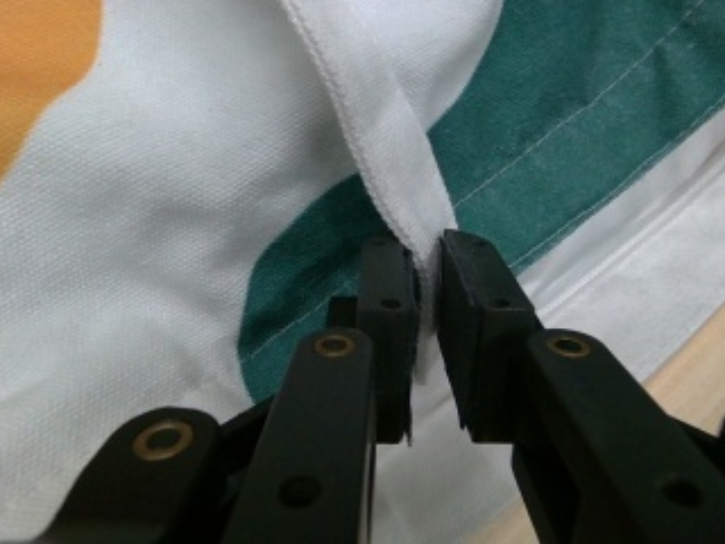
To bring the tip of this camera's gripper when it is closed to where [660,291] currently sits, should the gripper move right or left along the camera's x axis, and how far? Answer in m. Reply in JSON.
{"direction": "right", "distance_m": 0.063}

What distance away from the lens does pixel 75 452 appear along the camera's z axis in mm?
89

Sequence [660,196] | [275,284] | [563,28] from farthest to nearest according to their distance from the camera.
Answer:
[660,196]
[563,28]
[275,284]

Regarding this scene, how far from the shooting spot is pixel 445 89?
0.115 metres

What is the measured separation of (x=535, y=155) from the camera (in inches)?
4.99

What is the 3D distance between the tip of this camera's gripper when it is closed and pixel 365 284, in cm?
3.1

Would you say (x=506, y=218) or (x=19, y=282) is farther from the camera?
(x=506, y=218)

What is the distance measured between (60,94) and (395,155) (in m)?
0.065

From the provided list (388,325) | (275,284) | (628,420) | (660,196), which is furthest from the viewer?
(660,196)

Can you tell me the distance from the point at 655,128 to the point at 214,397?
13.0cm

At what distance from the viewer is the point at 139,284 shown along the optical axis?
0.306 ft

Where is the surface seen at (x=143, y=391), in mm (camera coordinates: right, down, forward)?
(-40, 22, 93)

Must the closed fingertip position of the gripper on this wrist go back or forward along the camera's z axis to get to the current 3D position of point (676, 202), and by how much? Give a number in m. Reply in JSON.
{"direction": "forward", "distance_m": 0.030}

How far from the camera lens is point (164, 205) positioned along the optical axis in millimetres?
100

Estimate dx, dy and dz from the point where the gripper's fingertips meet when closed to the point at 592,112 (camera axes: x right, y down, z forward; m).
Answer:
(0.046, -0.045, 0.018)

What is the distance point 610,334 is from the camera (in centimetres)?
12.1

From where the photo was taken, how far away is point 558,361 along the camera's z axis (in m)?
0.068

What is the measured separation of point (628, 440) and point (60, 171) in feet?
0.318

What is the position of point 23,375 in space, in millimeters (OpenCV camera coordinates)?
(-58, 18, 87)

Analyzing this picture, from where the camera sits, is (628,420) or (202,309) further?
(202,309)

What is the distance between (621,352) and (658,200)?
0.179 feet

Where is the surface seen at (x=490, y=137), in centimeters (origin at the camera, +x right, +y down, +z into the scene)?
(3.3, -3.4, 12.4)

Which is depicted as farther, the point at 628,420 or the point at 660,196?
the point at 660,196

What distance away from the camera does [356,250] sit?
0.352 feet

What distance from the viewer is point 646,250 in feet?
0.440

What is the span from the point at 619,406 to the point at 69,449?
8.9 centimetres
